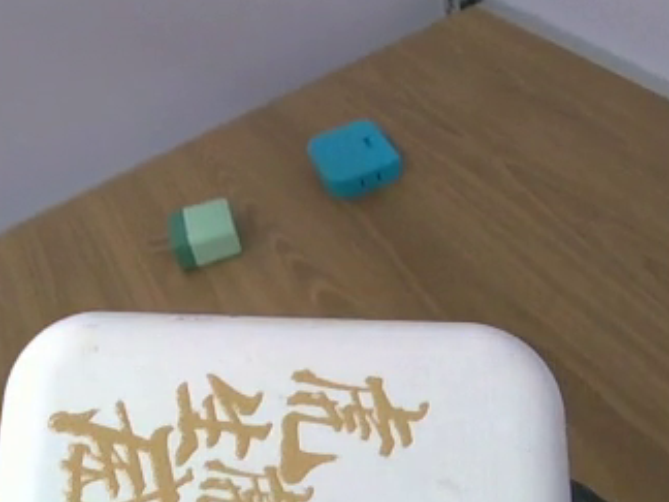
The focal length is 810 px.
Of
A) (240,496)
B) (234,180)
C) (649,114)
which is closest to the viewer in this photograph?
(240,496)

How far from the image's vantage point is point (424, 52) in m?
0.71

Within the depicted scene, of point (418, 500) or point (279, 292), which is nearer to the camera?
point (418, 500)

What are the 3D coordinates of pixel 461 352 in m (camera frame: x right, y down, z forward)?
(0.012, 0.010, 0.082)

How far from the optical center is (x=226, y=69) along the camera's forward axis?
0.72m

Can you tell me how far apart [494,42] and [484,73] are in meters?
0.05

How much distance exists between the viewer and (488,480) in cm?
7.7

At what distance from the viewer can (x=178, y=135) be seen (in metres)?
0.73

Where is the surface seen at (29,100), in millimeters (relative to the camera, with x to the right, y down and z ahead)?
(-251, -124, 648)

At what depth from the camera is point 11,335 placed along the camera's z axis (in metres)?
0.54

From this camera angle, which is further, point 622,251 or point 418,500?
point 622,251

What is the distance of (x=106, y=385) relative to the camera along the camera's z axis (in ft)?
0.26

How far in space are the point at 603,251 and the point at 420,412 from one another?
1.458 ft

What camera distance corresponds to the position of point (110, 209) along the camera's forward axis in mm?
629

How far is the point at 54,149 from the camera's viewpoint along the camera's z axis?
2.235ft

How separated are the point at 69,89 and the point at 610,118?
42.4cm

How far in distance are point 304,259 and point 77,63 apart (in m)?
0.27

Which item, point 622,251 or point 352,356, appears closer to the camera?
point 352,356

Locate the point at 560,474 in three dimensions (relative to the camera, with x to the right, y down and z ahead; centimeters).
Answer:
(2.2, 2.2, 8.0)

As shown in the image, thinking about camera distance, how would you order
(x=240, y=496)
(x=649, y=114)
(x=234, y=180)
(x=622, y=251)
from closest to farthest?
1. (x=240, y=496)
2. (x=622, y=251)
3. (x=649, y=114)
4. (x=234, y=180)

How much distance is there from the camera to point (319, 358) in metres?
0.08

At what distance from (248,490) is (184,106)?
2.212ft

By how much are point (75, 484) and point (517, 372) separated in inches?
1.74
